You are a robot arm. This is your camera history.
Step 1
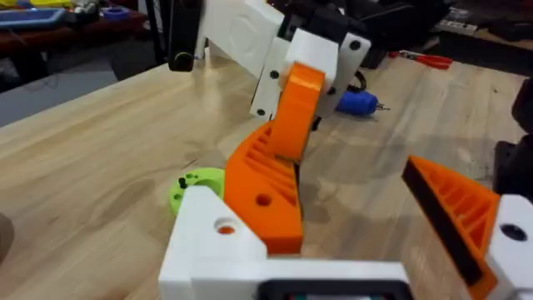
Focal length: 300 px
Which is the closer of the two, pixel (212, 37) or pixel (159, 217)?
pixel (212, 37)

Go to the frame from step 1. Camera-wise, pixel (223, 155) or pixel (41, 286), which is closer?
pixel (41, 286)

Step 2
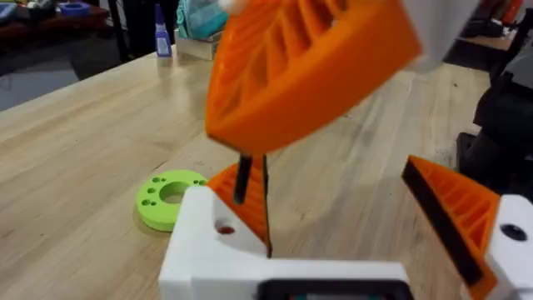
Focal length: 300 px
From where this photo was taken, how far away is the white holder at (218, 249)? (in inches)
4.0

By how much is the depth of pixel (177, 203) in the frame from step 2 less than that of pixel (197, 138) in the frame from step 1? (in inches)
4.9

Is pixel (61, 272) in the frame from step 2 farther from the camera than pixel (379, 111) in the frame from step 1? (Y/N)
N

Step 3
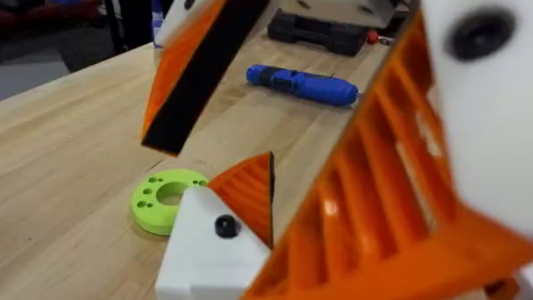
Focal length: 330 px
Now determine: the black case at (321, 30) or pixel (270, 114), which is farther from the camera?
black case at (321, 30)

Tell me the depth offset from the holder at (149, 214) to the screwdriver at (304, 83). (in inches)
9.1

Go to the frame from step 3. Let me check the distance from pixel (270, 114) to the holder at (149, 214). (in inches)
10.8

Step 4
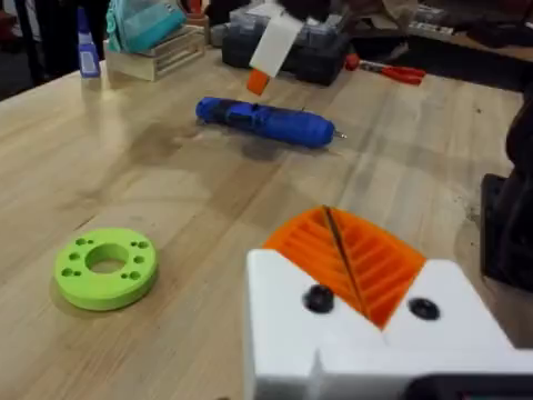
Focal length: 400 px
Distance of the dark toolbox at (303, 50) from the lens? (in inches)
30.8

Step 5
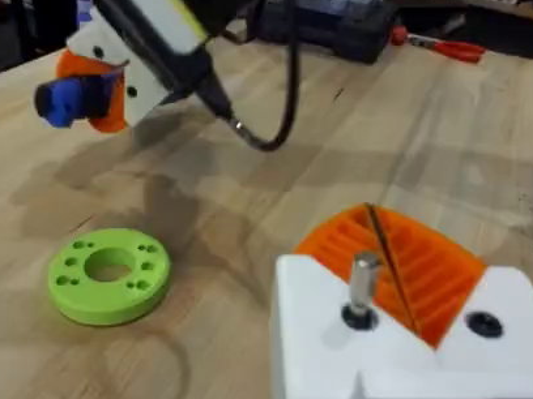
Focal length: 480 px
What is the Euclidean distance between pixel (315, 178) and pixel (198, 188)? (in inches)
5.0

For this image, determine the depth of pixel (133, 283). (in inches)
13.7

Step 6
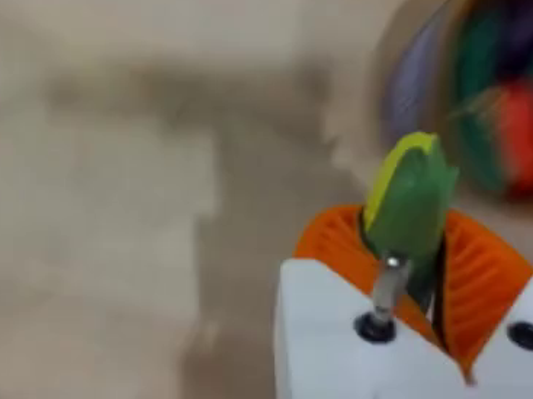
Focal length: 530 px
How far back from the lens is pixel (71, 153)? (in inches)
12.7

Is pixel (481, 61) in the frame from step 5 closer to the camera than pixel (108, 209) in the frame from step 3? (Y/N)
N

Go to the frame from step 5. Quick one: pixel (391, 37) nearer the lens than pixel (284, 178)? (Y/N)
N

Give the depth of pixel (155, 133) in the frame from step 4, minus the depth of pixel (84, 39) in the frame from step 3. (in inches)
-88.8

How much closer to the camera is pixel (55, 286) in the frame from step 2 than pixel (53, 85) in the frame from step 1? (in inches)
43.0

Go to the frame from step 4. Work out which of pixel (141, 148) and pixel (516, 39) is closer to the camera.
pixel (141, 148)

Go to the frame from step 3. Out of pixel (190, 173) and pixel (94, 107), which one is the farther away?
pixel (94, 107)

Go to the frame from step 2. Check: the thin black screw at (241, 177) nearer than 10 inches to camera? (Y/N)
Y

